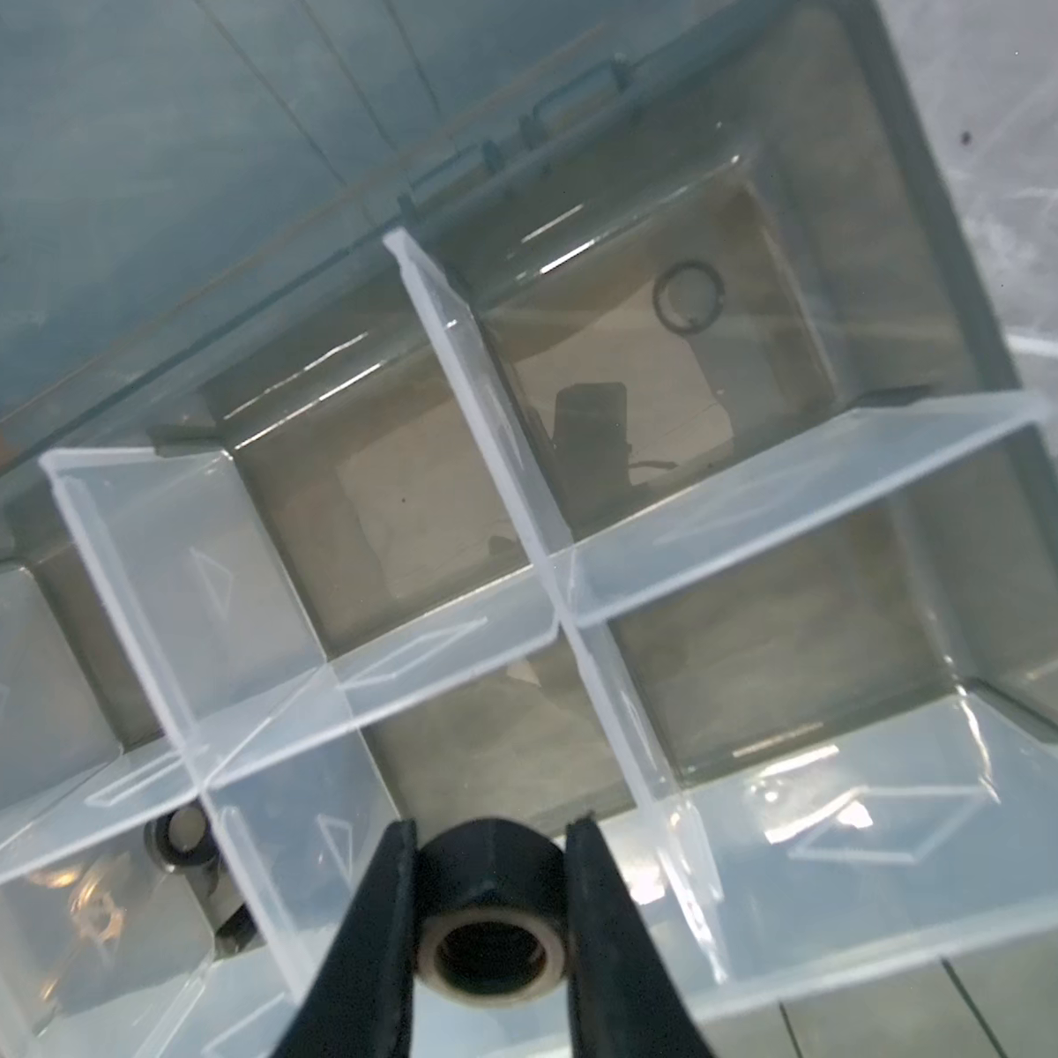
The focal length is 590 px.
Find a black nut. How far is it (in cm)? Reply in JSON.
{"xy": [490, 872], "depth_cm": 8.0}
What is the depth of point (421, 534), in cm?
15.3
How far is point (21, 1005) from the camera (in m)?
0.13
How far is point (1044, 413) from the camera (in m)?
0.08
